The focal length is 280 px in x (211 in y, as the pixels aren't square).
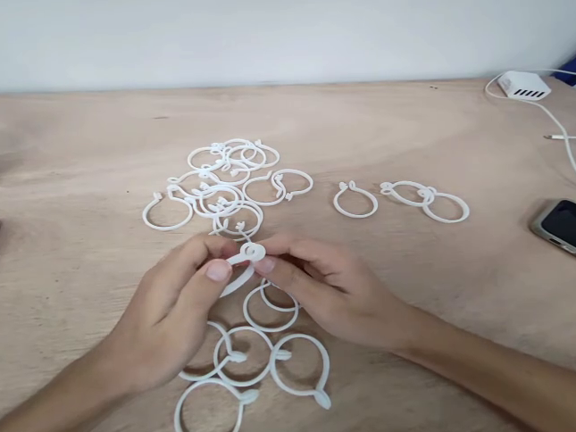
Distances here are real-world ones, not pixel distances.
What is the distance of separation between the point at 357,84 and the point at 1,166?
0.532m

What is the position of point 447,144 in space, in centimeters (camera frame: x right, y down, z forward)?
(21.5, -13.2, 38.1)

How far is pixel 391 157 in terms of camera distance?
1.161 ft

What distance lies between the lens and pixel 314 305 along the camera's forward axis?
0.186 metres

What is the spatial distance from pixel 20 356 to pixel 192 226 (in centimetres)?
16.7

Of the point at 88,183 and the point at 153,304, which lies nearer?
the point at 153,304

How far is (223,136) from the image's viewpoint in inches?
13.46

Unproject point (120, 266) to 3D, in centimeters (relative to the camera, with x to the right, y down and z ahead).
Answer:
(-14.8, 5.7, 24.2)

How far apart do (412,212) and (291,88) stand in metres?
0.314

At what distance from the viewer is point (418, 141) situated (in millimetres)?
378

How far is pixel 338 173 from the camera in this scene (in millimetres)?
325

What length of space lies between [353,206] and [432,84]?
1.265ft

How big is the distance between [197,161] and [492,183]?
35.6 centimetres

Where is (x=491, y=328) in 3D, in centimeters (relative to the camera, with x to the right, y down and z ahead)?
(16.0, 11.5, 25.8)

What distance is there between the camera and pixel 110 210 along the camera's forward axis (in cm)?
27.0

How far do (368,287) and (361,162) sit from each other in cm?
21.6

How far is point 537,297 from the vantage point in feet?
0.911

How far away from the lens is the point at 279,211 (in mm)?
291

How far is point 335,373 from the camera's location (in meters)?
0.222

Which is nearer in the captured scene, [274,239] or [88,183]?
[274,239]
